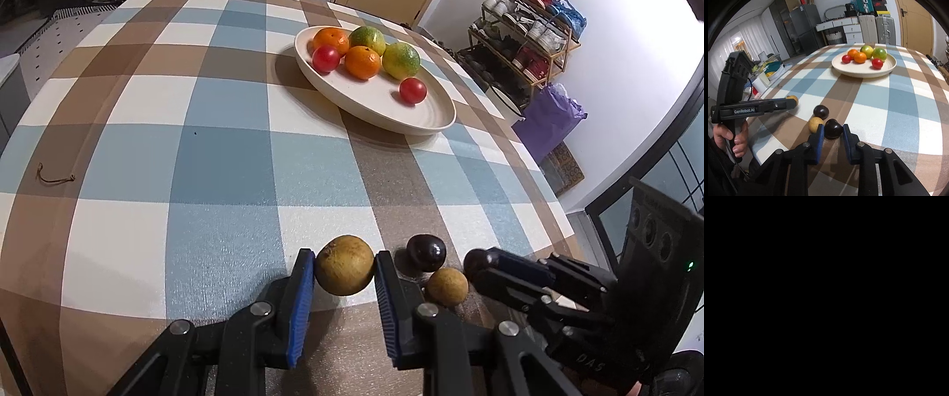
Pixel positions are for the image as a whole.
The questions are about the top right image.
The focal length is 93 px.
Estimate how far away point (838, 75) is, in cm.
25.2
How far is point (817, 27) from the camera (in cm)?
151.5
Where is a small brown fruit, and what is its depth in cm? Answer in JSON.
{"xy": [815, 124], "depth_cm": 13.3}
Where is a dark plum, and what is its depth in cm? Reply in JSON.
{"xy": [833, 128], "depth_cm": 11.6}
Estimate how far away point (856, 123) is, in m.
0.143
